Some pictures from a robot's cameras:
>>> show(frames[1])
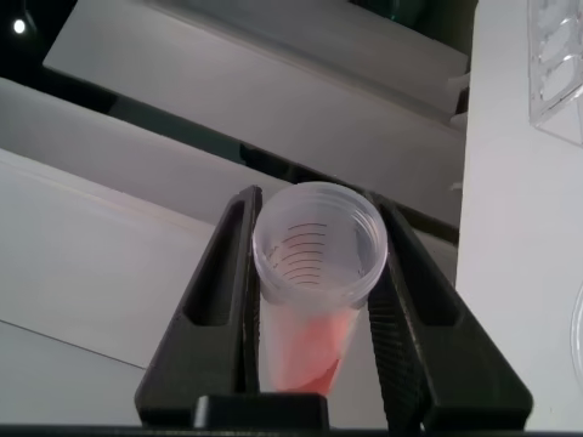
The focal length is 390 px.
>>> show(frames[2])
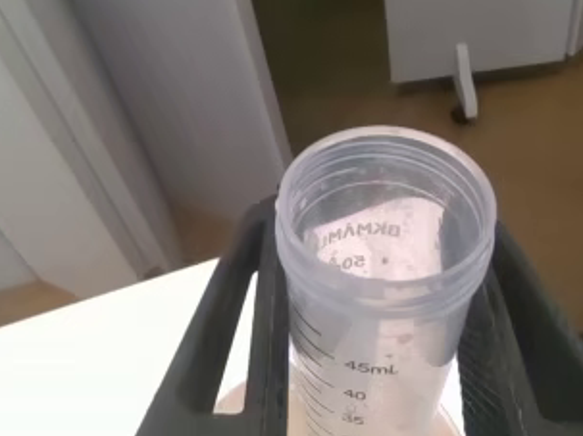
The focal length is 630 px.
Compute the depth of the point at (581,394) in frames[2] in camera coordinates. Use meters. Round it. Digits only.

0.08

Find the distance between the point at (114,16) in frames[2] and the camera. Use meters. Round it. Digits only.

0.99

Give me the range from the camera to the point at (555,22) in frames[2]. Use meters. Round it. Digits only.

1.33

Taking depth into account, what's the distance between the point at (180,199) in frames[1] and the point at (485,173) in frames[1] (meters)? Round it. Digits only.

0.87

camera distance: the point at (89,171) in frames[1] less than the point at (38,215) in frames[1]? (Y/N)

N

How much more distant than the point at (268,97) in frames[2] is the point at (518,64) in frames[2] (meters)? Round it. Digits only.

0.40

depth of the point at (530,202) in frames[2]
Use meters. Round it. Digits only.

1.21

